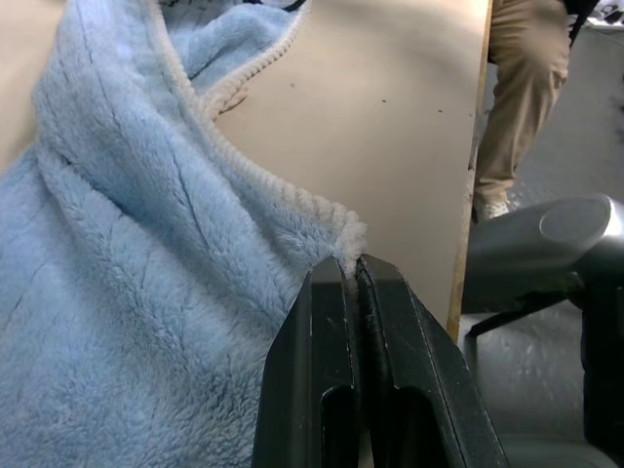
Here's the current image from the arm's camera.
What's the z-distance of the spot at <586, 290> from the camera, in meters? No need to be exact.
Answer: 0.35 meters.
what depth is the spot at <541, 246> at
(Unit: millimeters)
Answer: 356 millimeters.
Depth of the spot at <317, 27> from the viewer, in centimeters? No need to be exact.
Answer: 29 centimeters.
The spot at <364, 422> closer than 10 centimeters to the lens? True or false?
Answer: True.
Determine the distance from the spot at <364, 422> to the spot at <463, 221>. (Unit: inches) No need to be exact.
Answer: 5 inches.
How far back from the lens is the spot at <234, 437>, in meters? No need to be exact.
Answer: 0.08 meters.
